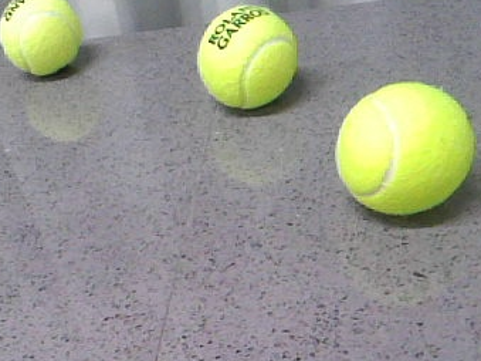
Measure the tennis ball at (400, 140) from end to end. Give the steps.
True size ≈ 6.5 cm
Edge pixels: (376, 91), (434, 206)
Size in the image = √((434 − 376)² + (206 − 91)²) = 129 px
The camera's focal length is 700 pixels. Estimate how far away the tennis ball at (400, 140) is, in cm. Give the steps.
Distance from the camera = focal length × true size / size in the image = 700 × 6.5 / 129 = 35.3 cm
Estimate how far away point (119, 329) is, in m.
0.347
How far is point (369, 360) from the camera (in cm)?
30.3
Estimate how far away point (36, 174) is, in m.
0.480
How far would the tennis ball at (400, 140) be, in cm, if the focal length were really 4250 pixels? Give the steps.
Distance from the camera = focal length × true size / size in the image = 4250 × 6.5 / 129 = 214.1 cm
